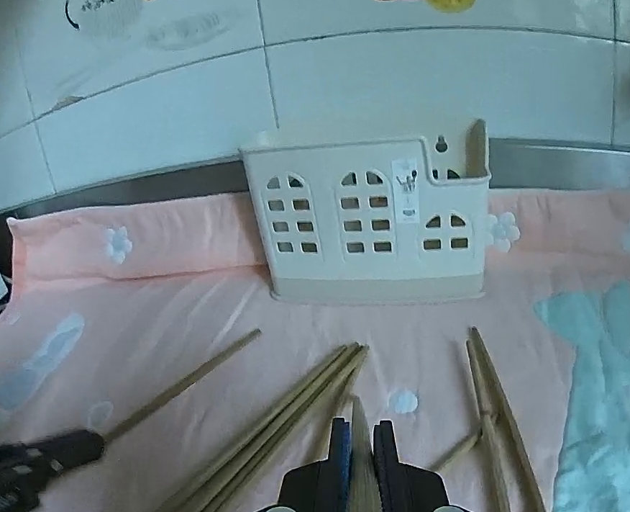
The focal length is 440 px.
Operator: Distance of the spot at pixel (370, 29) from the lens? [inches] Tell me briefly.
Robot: The distance between the lens and the spot at pixel (370, 29) is 14.5 in.
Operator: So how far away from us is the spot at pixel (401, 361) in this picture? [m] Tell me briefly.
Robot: The camera sees the spot at pixel (401, 361) at a depth of 0.307 m.
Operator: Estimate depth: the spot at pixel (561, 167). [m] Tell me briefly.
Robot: The spot at pixel (561, 167) lies at roughly 0.359 m from the camera.
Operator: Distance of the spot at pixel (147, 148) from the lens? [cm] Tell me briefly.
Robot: The camera is separated from the spot at pixel (147, 148) by 47.3 cm.
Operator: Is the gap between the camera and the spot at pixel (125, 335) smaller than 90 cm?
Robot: Yes.
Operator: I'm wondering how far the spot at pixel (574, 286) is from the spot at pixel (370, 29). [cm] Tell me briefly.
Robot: distance from the spot at pixel (370, 29) to the spot at pixel (574, 286) is roughly 29.9 cm
